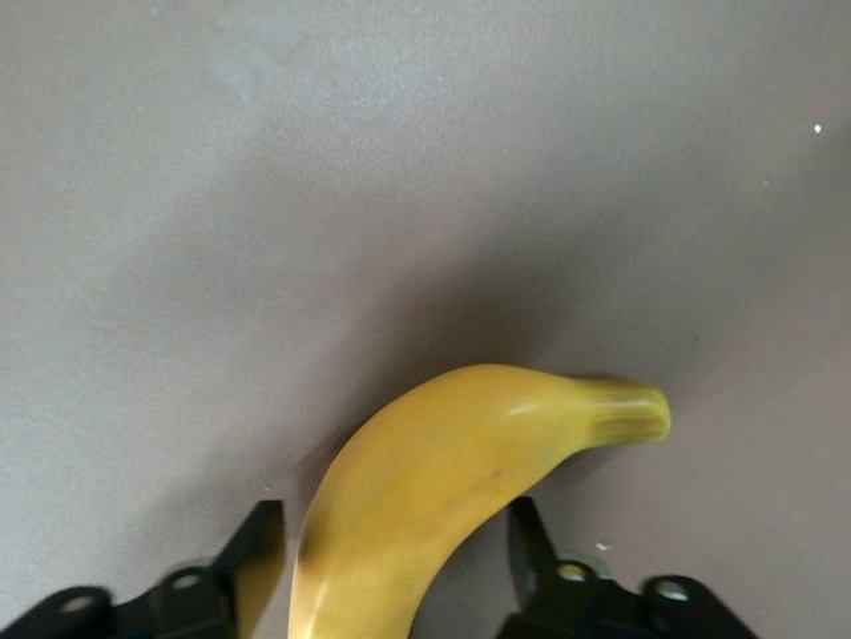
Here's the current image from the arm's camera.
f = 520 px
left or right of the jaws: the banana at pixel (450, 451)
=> Easy: right.
